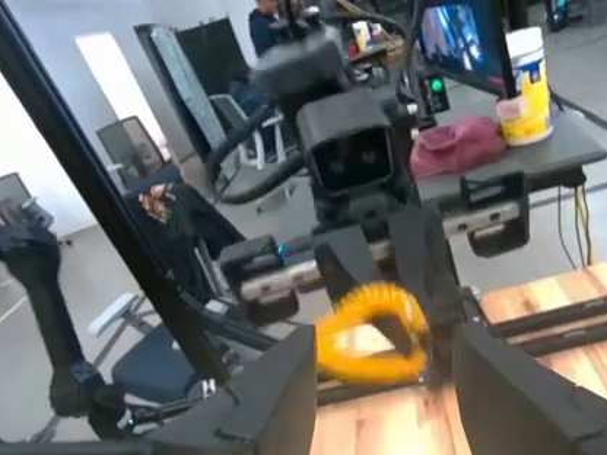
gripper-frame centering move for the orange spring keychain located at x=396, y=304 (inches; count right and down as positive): 0.6, 1.6
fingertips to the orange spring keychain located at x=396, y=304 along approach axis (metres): 0.108
